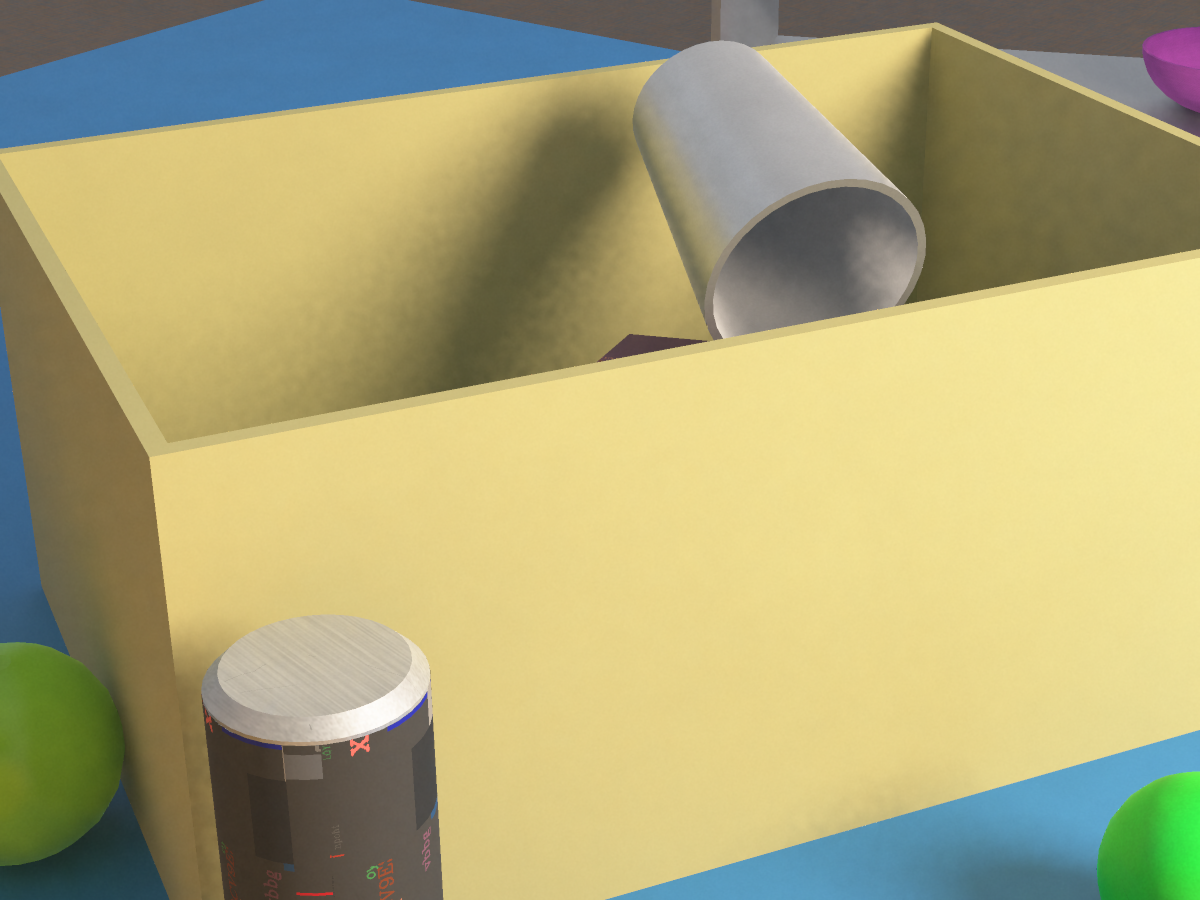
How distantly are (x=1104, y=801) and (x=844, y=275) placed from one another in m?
0.20

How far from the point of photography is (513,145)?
80.2cm

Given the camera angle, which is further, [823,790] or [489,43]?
[489,43]

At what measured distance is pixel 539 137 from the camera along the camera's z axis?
80.5 centimetres

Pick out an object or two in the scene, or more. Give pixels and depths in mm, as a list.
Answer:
- cup (748, 166): 691 mm

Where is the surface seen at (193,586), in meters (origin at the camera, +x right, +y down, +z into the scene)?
(-0.101, 0.034, 0.532)

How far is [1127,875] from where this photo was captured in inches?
22.66

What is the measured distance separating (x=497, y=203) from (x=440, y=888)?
351 millimetres

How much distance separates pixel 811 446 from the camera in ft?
1.95

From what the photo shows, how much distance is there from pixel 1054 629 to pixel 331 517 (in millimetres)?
243

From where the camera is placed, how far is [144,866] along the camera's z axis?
647 mm

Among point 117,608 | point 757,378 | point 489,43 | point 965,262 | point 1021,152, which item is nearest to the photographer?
point 757,378

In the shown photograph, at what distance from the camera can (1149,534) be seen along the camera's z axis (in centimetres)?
66.0

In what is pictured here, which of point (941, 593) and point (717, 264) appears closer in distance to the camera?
point (941, 593)

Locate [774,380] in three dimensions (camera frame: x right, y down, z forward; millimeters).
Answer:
(47, -19, 579)

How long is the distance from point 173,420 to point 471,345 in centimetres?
11.8

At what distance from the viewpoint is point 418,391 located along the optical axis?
0.83 metres

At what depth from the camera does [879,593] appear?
0.62 metres
